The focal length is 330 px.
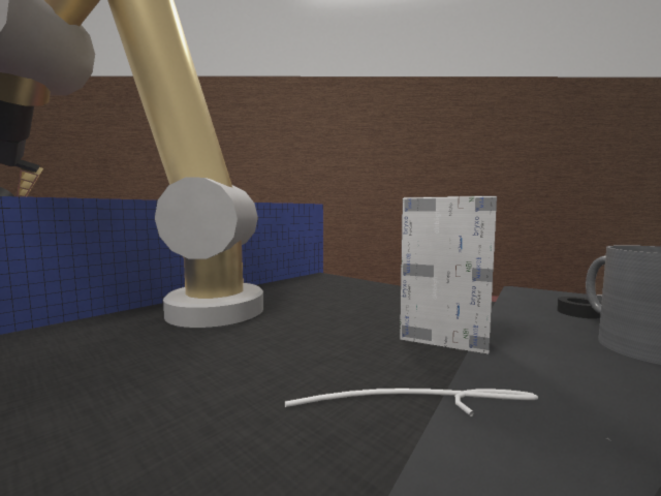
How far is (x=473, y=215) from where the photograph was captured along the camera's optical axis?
350 mm

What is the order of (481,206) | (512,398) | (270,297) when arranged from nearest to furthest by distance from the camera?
(512,398) < (481,206) < (270,297)

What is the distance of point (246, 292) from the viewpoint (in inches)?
19.35

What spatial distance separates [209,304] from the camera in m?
0.43

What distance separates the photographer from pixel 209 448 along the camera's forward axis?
0.710 feet

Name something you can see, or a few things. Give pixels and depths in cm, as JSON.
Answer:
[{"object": "box", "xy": [447, 271], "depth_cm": 36.7}, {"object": "mug", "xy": [629, 301], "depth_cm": 34.8}]

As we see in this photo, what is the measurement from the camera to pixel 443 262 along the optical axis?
1.206 feet

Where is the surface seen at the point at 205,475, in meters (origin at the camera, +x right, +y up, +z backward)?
(-0.074, -0.134, -0.194)

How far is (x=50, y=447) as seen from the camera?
21.8 cm

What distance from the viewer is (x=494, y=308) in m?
0.53

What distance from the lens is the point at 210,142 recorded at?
1.508 feet

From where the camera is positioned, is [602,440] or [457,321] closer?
[602,440]

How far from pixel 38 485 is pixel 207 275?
286 millimetres

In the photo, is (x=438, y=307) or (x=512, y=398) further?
(x=438, y=307)

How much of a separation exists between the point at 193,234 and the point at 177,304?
97 mm

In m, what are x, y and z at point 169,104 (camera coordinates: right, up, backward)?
(-0.211, 0.188, -0.433)

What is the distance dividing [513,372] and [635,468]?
0.12 meters

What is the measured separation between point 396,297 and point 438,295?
0.757 feet
